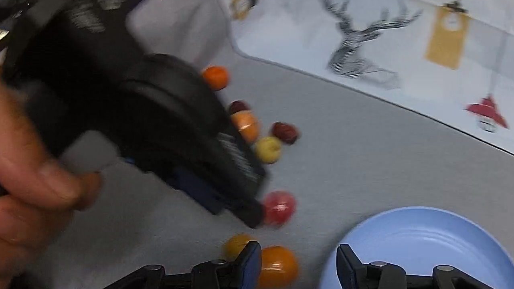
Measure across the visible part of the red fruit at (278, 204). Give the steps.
True span ~ 3.1 cm
Opposite edges: (278, 191), (280, 225)
Span in pixels = sqrt((280 - 278)**2 + (225 - 191)**2) = 34 px
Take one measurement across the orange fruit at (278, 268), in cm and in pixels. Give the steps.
True span ~ 3.3 cm
Opposite edges: (276, 288), (282, 246)
Span in pixels = sqrt((282 - 276)**2 + (288 - 246)**2) = 42 px
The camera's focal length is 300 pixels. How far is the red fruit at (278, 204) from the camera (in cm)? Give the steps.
Depth = focal length * true span / span in pixels = 300 * 3.1 / 34 = 27.4 cm
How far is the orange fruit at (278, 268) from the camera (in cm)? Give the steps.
Depth = focal length * true span / span in pixels = 300 * 3.3 / 42 = 23.6 cm
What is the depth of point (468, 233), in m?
0.256
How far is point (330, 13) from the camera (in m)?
0.493
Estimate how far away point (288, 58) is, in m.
0.473
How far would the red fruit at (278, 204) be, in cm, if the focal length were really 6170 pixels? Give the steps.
Depth = focal length * true span / span in pixels = 6170 * 3.1 / 34 = 562.6 cm
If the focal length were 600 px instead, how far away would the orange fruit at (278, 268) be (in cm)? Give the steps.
Depth = focal length * true span / span in pixels = 600 * 3.3 / 42 = 47.1 cm
